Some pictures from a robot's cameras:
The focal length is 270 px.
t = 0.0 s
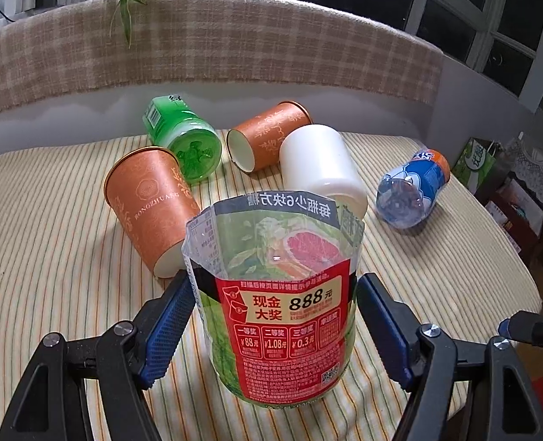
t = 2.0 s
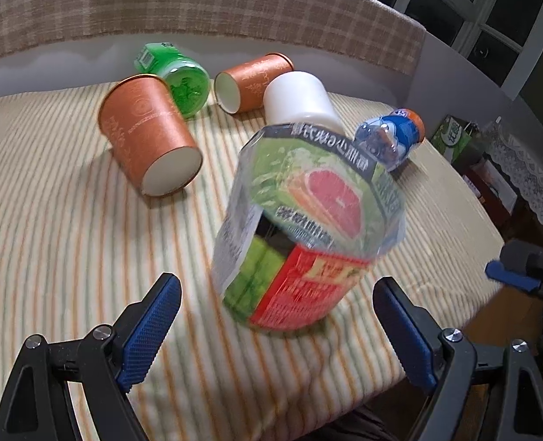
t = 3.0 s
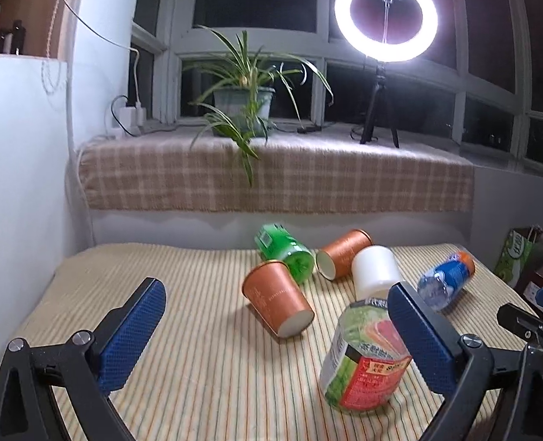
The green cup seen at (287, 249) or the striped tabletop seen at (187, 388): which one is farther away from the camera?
the green cup

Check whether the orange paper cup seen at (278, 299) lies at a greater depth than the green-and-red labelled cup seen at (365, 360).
yes

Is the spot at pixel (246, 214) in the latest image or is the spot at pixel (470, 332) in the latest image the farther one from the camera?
the spot at pixel (246, 214) in the latest image

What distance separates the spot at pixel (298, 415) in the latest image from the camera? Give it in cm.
approximately 21.4 cm

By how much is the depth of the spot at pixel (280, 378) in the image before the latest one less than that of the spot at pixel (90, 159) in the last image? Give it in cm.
31.5 cm

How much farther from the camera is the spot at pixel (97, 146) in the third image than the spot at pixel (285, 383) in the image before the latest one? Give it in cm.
32.1 cm

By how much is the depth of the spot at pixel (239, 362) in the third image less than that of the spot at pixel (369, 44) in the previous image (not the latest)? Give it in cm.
13.4 cm

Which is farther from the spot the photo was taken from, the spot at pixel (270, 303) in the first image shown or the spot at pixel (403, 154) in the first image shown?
the spot at pixel (403, 154) in the first image shown

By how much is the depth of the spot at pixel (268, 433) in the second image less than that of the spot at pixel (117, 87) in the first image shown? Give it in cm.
18.1 cm

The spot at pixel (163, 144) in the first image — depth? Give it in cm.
approximately 23.0 cm

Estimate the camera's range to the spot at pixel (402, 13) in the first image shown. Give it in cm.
approximately 98.3 cm

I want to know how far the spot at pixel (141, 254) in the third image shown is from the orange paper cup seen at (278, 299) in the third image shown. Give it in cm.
approximately 30.4 cm

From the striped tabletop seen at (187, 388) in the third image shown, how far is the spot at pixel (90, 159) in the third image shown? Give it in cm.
approximately 47.4 cm

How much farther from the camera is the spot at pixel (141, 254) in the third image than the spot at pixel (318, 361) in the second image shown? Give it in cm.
31.5 cm

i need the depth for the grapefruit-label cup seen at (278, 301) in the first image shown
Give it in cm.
approximately 8.1 cm

